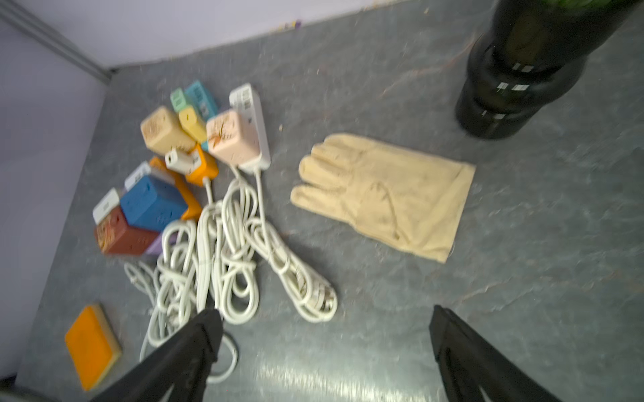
Question: If the red cube socket is pushed straight away from the cream glove, which way does the red cube socket slide in the image, left or right?
Answer: Left

Question: Should a person facing the camera turn left to look at the red cube socket?
Answer: No

